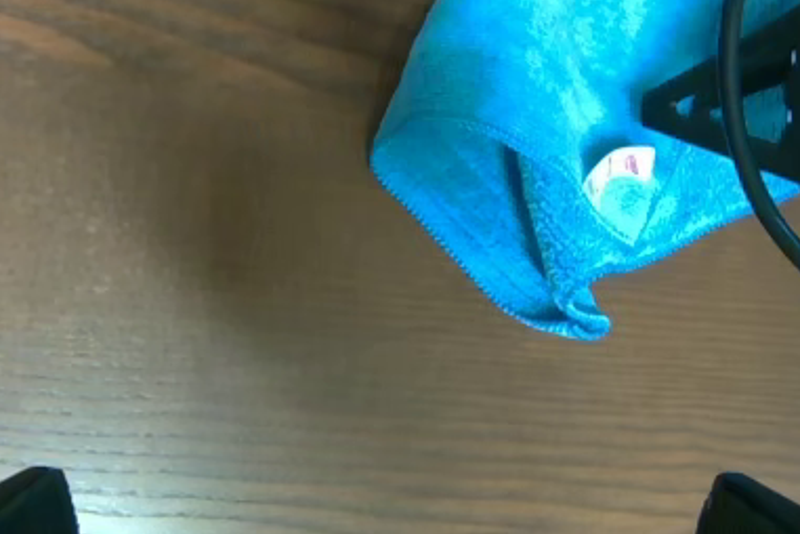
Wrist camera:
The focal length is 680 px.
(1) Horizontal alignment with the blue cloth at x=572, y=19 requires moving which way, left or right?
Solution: Right
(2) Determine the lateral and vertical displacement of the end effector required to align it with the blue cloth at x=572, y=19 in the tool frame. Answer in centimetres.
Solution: Right: 8.4 centimetres / up: 3.8 centimetres
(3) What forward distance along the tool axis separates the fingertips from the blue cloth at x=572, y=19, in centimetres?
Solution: 24.2 centimetres
